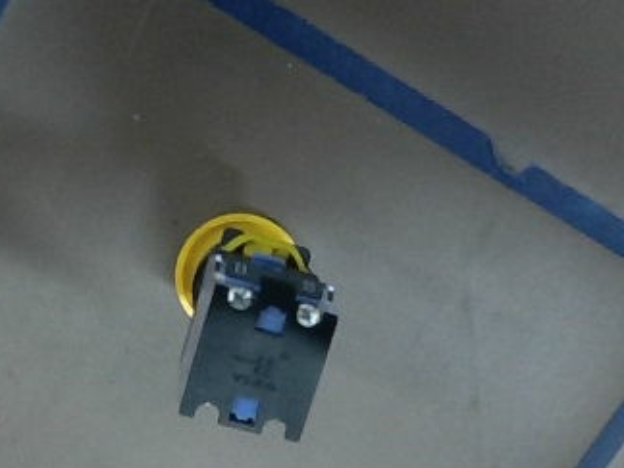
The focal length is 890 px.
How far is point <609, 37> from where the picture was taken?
About 10.7 in
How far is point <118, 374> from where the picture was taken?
About 10.8 in
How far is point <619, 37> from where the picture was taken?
About 10.7 in
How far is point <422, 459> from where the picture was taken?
About 11.6 in
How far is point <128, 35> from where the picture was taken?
About 9.9 in
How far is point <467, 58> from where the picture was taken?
About 10.5 in
